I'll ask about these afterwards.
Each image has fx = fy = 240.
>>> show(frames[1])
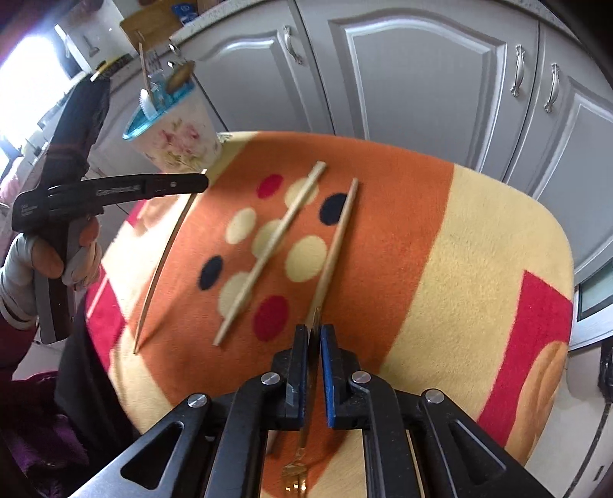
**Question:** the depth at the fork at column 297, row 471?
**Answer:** 11.9 cm

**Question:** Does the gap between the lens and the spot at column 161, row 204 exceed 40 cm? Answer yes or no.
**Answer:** no

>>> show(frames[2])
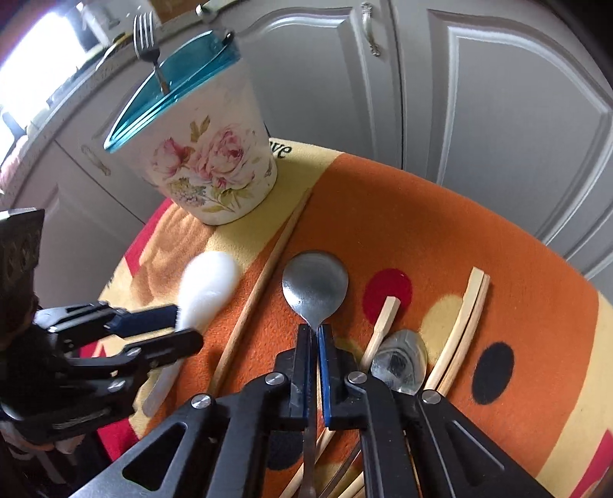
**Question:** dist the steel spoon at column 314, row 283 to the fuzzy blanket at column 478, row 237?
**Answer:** 11.4 cm

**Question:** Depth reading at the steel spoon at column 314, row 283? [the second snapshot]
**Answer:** 13.9 cm

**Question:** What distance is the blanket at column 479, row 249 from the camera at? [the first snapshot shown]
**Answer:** 15.0 cm

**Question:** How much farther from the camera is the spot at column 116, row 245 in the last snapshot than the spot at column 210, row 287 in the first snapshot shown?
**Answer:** 26.1 cm

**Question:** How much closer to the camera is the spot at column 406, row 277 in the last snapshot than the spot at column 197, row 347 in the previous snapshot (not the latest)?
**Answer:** 4.7 cm

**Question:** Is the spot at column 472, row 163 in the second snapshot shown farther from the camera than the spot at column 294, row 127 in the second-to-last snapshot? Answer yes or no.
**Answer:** no

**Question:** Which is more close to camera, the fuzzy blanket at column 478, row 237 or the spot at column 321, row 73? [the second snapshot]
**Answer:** the fuzzy blanket at column 478, row 237

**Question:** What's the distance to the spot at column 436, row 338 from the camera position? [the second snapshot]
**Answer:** 11.2 cm

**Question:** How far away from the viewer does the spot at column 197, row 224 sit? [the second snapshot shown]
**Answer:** 20.1 cm

